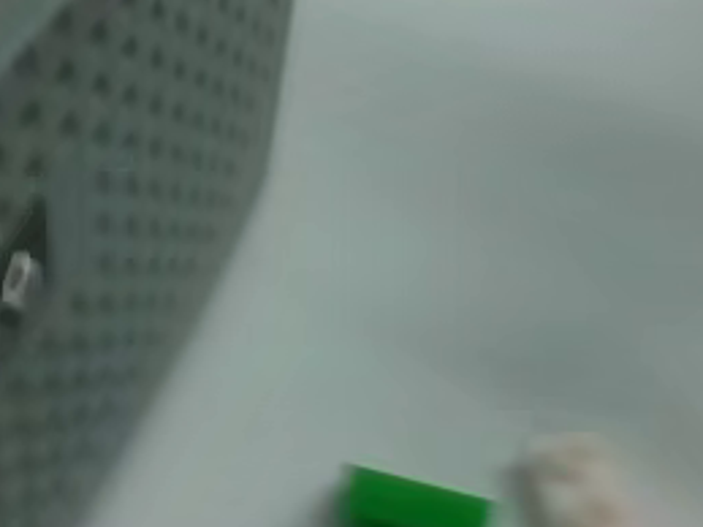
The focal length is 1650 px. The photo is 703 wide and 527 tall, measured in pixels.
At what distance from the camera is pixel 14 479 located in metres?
0.278

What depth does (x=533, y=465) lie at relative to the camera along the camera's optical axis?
1.170 feet

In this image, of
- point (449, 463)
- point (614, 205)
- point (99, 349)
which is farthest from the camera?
point (614, 205)

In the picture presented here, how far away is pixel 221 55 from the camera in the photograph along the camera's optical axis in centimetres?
31.4

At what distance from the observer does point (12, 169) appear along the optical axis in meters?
0.234

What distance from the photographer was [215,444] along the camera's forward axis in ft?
1.184

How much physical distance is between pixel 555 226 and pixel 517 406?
0.060 metres

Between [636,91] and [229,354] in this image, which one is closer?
[229,354]

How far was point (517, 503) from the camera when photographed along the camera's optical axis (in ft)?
1.179

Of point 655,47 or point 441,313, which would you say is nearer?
point 441,313

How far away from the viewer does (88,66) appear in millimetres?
248

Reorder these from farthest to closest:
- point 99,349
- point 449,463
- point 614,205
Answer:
point 614,205, point 449,463, point 99,349

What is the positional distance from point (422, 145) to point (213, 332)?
3.36 inches

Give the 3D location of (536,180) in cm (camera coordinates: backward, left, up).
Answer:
(-42.9, -4.7, 2.1)

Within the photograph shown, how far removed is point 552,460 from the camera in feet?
1.167

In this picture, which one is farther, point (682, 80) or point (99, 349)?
point (682, 80)

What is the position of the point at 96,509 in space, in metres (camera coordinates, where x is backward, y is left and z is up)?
(-0.345, 0.054, -0.052)

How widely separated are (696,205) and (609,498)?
108mm

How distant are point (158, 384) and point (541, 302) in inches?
3.80

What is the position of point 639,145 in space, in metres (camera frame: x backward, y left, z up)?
(-0.442, -0.076, 0.031)

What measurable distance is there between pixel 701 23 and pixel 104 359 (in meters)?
0.245

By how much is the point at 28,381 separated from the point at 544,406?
147 mm

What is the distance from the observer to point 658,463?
1.219ft
